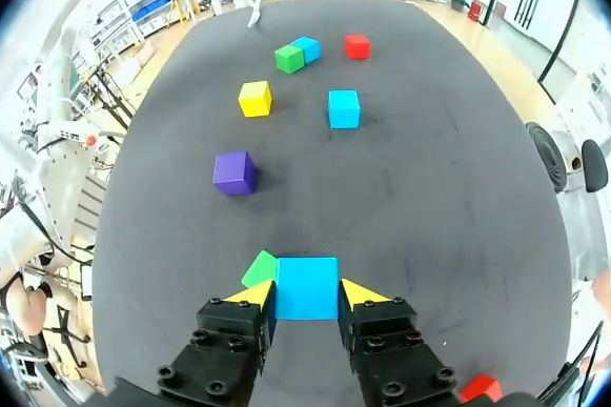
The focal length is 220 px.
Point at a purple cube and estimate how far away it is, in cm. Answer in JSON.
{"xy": [235, 177], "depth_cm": 18.0}
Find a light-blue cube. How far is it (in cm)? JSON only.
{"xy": [309, 45], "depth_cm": 26.2}
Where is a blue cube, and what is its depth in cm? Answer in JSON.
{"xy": [306, 282], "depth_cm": 10.1}
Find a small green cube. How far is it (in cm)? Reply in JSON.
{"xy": [288, 56], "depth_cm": 25.0}
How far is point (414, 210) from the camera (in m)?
0.193
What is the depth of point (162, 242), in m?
0.191
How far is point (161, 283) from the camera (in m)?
0.175
